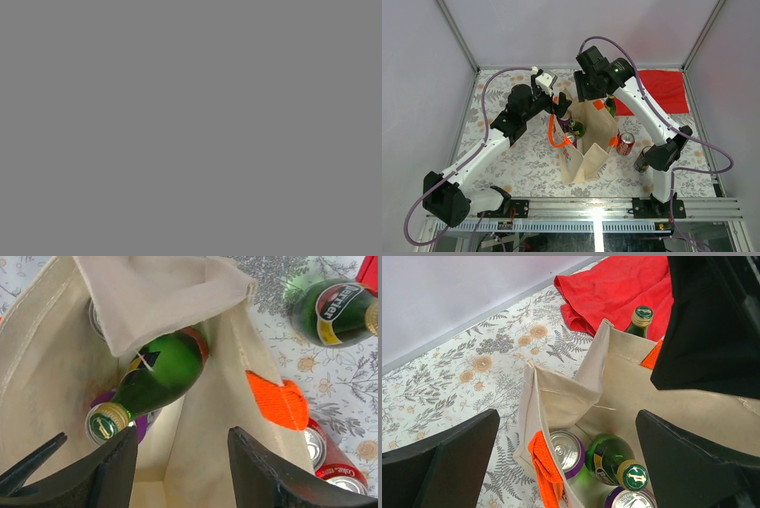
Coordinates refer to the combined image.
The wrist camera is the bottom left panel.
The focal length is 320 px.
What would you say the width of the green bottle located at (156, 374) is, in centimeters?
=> 5.0 centimeters
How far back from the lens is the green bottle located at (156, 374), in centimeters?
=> 29.3 centimeters
